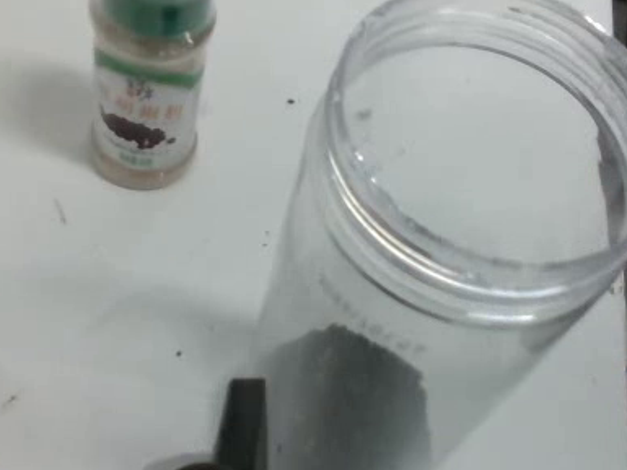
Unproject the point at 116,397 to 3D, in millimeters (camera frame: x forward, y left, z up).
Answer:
(319, 64, -53)

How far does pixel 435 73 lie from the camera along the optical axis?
18.3 cm

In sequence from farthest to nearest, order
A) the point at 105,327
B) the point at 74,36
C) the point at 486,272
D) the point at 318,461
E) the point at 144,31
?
the point at 74,36 → the point at 105,327 → the point at 144,31 → the point at 318,461 → the point at 486,272

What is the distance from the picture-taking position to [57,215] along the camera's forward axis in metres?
0.350

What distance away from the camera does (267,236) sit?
1.182 ft

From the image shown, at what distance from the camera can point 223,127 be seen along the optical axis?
1.255ft

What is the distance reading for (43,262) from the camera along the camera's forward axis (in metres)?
0.340

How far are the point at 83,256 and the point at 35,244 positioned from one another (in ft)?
0.055

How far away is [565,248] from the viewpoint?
17.5cm

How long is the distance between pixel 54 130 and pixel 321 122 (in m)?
0.217

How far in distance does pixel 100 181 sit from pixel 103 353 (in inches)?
2.70

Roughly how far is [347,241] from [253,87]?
0.230m

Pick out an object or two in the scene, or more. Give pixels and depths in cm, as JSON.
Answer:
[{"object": "jar", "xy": [455, 313], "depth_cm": 17.6}]

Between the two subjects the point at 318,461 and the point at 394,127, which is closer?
the point at 394,127

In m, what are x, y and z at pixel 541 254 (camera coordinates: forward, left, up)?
(0.174, -0.040, -0.003)

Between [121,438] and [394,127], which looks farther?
[121,438]

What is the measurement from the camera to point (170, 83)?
31.5cm

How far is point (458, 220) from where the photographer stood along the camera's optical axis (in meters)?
0.176
